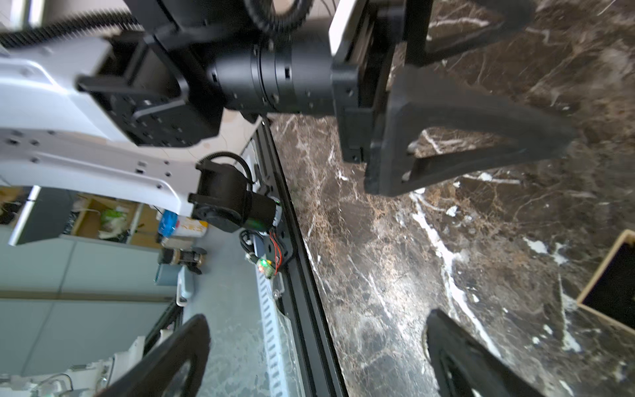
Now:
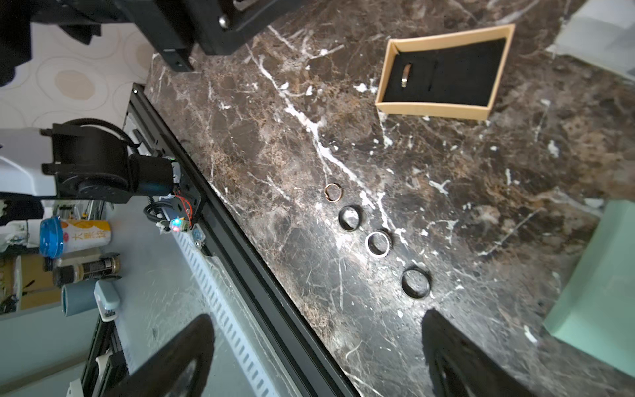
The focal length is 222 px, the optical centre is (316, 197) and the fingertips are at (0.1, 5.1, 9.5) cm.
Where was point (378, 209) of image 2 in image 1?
out of view
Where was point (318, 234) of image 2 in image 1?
[420, 387]
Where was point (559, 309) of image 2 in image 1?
out of view
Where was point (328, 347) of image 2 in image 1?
out of view
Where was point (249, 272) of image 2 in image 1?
[318, 362]
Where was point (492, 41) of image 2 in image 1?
out of view
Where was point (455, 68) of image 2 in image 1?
out of view
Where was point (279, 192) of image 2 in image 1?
[380, 301]
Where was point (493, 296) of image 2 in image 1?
out of view
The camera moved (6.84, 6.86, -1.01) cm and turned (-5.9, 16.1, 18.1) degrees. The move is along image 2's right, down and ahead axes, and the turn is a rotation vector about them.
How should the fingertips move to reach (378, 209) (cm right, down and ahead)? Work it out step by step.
Match in image 1: out of view, so can't triangulate
Depth ~ 20.3 cm
Right of the camera = (x - centre x) * depth / focal length = (378 - 316) * 20.3 / 222 = 5.7 cm
Down from the camera = (y - centre y) * depth / focal length = (209 - 197) * 20.3 / 222 = 1.1 cm
Offset = (right, down, depth) - fingertips = (5.7, 1.1, 20.3) - (0.1, 5.1, 9.5) = (5.6, -4.0, 10.8) cm
Would the fingertips close on that exact spot? no
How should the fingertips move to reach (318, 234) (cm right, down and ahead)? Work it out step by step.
Match in image 1: (420, 387)
Lens distortion: small, but non-square pixels can throw off triangulation
Depth ~ 23.9 cm
Right of the camera ~ 0.3 cm
Down from the camera ~ 3.7 cm
Offset = (right, down, depth) - fingertips = (0.3, 3.7, 23.9) - (0.1, 5.1, 9.5) = (0.2, -1.4, 14.4) cm
Would the fingertips close on that exact spot? no
